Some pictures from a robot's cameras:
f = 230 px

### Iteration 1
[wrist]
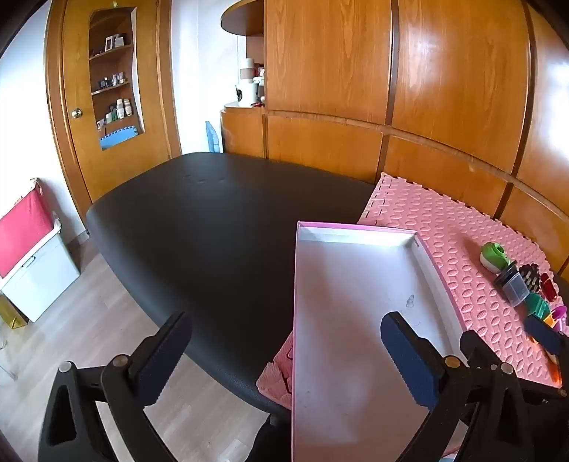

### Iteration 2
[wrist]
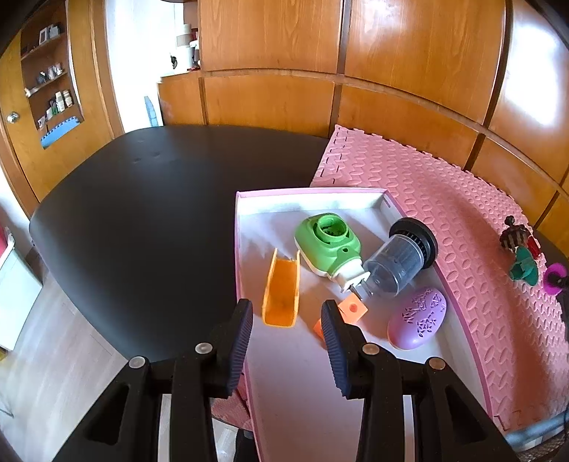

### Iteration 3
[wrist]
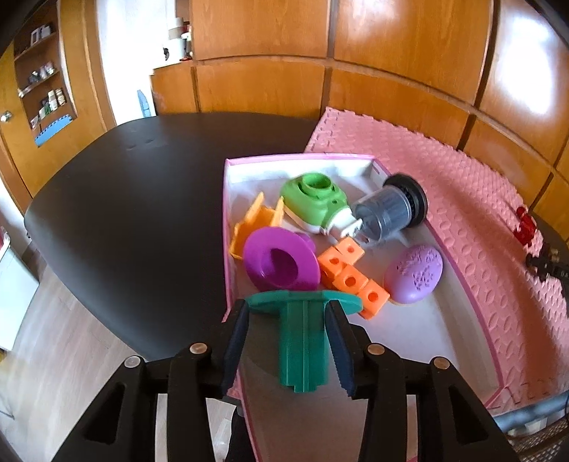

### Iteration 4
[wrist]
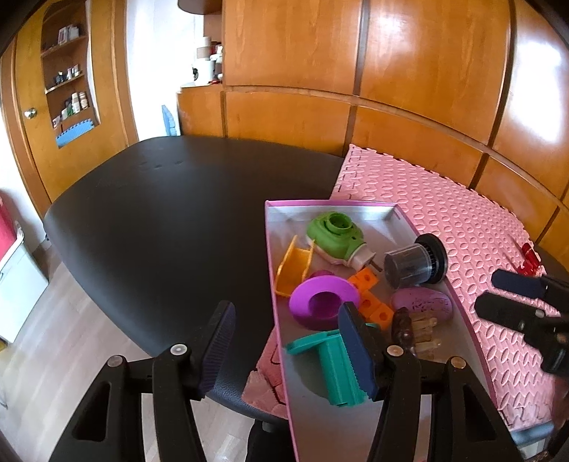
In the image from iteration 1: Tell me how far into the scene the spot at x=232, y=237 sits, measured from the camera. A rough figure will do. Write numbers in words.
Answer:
three hundred ninety-nine millimetres
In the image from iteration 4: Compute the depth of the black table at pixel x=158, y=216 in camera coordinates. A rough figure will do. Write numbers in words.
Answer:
three hundred fifty-nine millimetres
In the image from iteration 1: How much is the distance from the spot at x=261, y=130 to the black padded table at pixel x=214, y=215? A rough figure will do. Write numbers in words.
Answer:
four hundred sixteen millimetres
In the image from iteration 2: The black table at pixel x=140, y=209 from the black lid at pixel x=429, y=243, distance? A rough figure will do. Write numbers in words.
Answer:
four hundred fifteen millimetres
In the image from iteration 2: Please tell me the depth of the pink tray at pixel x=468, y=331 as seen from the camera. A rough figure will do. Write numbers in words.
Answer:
one hundred thirty-eight millimetres
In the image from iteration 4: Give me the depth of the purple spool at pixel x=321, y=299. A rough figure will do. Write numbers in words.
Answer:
one hundred seventy-nine millimetres
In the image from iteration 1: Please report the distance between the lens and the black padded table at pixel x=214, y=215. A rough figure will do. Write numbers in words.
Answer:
four hundred fifty-eight millimetres
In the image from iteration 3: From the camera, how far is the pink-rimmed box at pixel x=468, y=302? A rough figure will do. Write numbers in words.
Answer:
one hundred forty millimetres
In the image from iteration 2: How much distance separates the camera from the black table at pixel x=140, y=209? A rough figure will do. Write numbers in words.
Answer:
three hundred thirty-three millimetres
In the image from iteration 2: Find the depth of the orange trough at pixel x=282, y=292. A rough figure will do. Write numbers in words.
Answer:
one hundred sixty-nine millimetres
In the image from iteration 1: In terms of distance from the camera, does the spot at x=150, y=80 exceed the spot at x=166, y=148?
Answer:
nope
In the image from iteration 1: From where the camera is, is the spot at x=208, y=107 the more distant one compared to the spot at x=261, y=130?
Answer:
yep
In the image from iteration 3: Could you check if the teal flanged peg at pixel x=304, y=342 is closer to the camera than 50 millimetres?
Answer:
nope
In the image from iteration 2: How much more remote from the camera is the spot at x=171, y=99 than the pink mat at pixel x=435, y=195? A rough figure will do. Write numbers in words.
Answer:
two hundred seventy-six millimetres
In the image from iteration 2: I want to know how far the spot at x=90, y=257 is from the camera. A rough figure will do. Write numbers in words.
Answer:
two hundred fifty-nine millimetres
